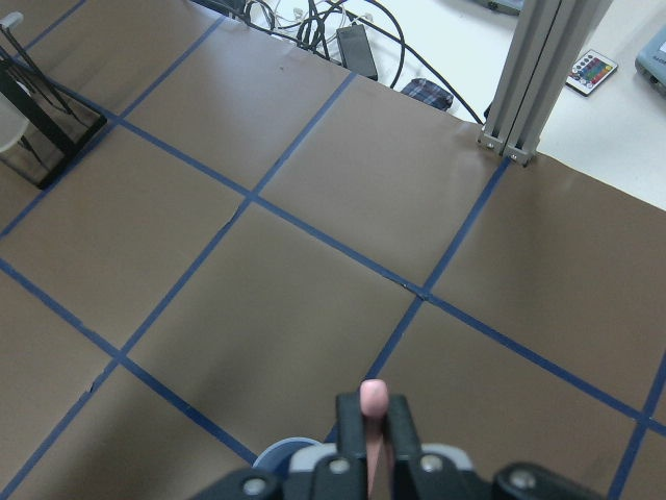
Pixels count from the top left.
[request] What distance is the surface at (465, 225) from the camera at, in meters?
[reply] 0.566 meters
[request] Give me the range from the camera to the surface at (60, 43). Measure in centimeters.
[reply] 75.2 centimeters
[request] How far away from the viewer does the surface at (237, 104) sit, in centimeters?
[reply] 67.1 centimeters
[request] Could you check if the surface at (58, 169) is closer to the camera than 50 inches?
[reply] yes
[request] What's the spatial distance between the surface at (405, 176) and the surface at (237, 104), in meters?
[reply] 0.259 meters
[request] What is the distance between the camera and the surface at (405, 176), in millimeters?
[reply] 601 millimeters
